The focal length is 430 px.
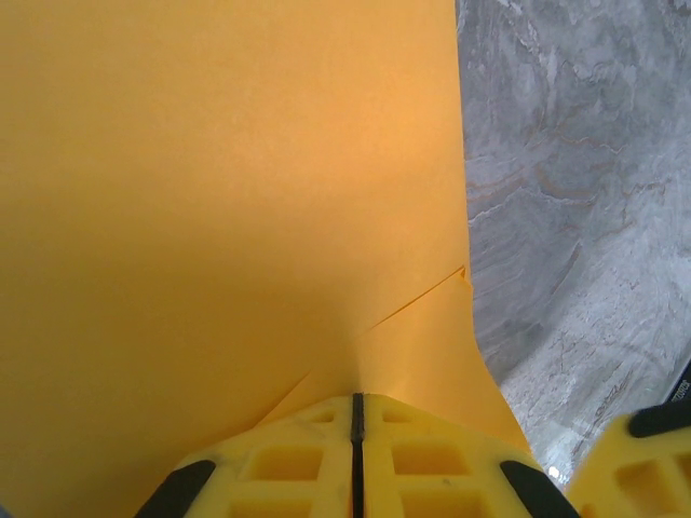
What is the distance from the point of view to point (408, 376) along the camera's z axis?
0.343 ft

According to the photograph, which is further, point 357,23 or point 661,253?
point 661,253

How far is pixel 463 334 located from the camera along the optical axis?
0.117 m

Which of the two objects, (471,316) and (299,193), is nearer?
(299,193)

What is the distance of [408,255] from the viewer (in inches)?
3.72

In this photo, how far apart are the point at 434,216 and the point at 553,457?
0.157m

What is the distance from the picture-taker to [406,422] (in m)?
0.075

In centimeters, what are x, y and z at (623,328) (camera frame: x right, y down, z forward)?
(14.3, 3.6, 22.0)

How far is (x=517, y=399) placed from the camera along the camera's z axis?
0.500 ft

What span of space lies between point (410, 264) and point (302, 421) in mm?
41

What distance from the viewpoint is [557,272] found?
0.493 ft

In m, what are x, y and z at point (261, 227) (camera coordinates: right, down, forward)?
(-0.015, -0.005, 0.070)

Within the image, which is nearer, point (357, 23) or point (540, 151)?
point (357, 23)

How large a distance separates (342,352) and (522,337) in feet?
0.267

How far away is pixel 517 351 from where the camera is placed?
14.3cm

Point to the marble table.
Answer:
(583,216)

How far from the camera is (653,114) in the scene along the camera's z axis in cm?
17.9

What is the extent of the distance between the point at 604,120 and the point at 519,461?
0.133 meters
